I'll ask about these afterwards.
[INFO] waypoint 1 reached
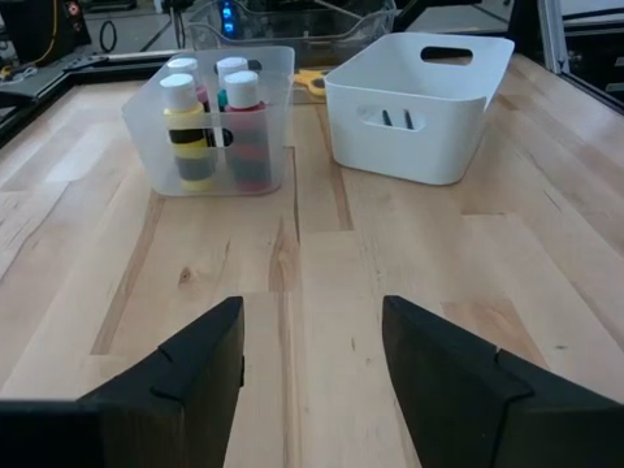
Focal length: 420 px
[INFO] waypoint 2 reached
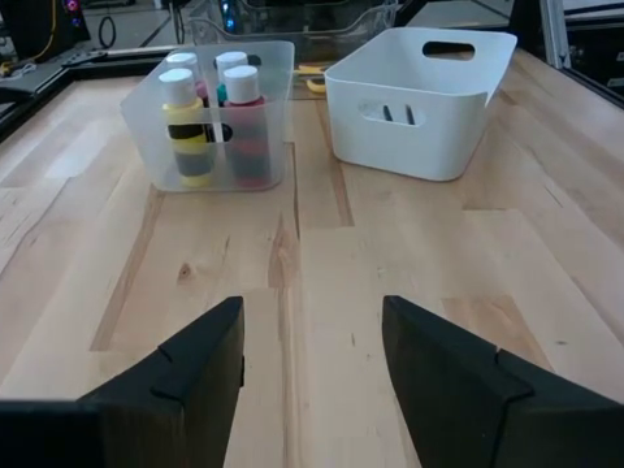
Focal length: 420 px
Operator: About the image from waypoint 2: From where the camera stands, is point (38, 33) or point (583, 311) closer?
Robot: point (583, 311)
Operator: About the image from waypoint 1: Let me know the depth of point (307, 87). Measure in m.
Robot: 0.597
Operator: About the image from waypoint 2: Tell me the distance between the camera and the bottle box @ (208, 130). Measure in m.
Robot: 0.352
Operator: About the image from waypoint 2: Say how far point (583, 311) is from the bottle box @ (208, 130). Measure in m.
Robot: 0.297
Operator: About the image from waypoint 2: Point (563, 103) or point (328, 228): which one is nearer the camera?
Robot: point (328, 228)
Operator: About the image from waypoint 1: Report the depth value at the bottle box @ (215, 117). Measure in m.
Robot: 0.335
